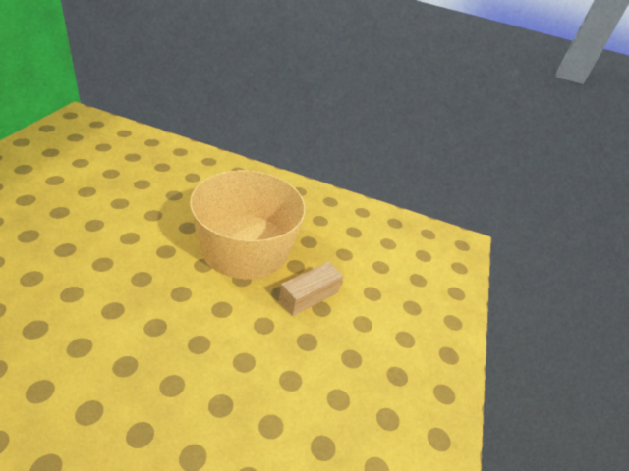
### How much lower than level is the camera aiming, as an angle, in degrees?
41

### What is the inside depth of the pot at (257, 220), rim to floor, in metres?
0.067

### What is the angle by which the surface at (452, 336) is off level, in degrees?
0

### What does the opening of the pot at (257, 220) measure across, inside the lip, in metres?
0.132

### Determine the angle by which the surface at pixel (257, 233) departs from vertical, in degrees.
90

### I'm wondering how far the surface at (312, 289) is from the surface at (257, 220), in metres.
0.158

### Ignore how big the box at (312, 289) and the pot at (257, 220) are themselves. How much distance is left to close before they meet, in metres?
0.034

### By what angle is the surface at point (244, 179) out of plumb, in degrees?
7

